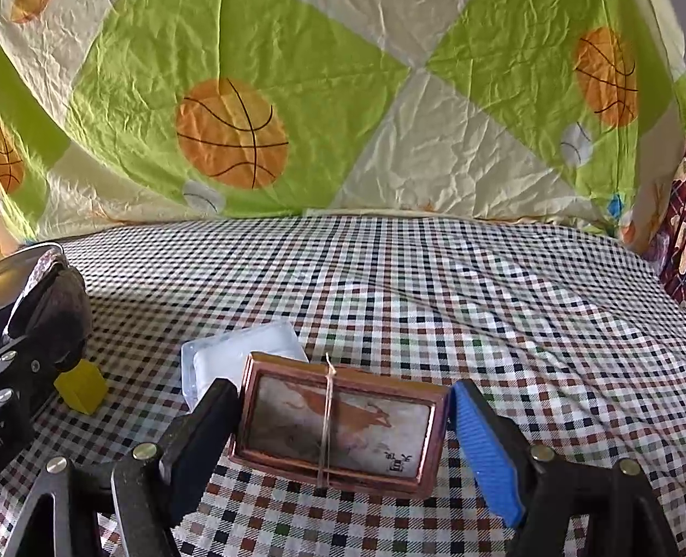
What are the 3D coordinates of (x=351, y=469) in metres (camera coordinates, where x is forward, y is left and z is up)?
(0.098, -0.003, -0.063)

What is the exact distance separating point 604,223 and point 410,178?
1.076 ft

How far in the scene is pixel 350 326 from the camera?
259mm

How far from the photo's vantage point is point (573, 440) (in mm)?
151

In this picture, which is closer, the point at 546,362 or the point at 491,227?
the point at 546,362

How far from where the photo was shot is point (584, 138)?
0.364 metres

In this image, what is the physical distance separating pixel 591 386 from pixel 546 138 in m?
0.351

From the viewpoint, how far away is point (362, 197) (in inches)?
17.68

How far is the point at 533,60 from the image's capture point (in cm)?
32.4

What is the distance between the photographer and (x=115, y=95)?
1.134 ft

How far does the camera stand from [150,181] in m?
0.437

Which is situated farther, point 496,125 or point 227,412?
point 496,125

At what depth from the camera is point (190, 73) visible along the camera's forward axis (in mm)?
343

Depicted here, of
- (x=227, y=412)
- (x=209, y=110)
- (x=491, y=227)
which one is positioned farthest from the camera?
(x=491, y=227)

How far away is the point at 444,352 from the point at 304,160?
0.304m

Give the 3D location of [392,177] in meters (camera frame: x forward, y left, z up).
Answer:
(0.429, -0.065, 0.135)

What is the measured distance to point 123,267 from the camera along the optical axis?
0.361 metres

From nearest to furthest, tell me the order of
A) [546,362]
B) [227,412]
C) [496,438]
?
[496,438] < [227,412] < [546,362]

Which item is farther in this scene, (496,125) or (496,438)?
(496,125)

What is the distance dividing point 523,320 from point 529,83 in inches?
12.76

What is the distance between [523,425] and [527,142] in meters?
0.377

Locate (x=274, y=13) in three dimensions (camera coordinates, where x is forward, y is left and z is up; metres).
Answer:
(0.310, 0.083, 0.327)

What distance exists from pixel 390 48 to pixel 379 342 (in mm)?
342
